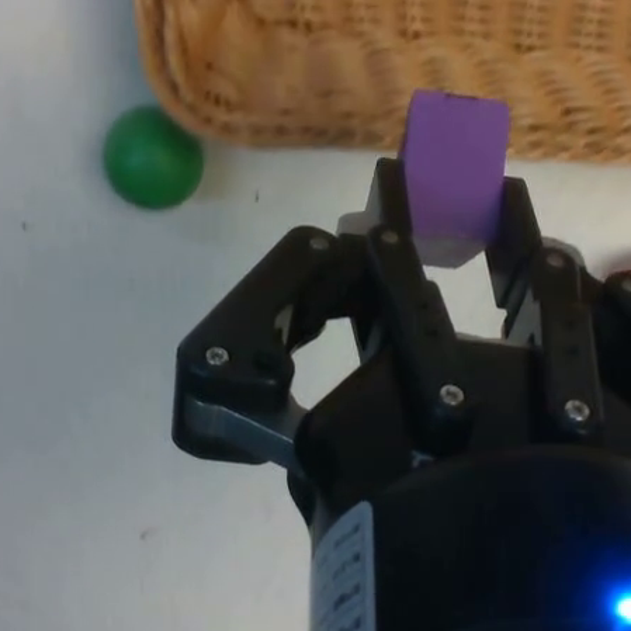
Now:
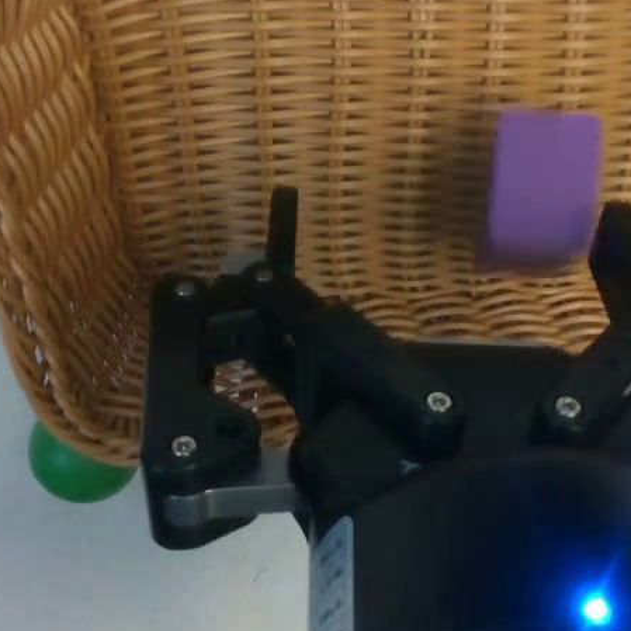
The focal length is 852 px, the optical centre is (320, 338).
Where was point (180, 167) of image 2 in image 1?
out of view
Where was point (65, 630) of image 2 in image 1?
[91, 371]
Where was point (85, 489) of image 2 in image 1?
[153, 191]
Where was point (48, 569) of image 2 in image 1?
[87, 302]
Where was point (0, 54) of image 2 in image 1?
out of view
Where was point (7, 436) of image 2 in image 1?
[76, 150]
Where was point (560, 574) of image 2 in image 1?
on the gripper
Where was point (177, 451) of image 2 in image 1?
moved
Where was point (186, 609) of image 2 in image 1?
hidden
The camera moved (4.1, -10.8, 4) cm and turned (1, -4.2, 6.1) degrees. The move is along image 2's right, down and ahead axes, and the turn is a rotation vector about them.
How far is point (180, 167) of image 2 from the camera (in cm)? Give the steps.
Match in image 1: out of view, so can't triangulate
Estimated depth ≈ 28.5 cm
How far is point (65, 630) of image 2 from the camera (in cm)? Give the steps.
Match in image 1: (91, 371)
Lens distortion: small
Corrected for the turn = (91, 371) rotated by (-1, 4.2, -6.1) degrees = (162, 406)
Shift in y = 406 - 630 = -224 px
Pixels from centre = 406 - 338 = 68 px
Depth = (focal length · move down - pixels from centre · move ahead) / shift = (852 · (-10.8) - 68 · 4) / (-224) = (-9201.6 - 272) / (-224) = -9473.6 / (-224) = 42.3 cm
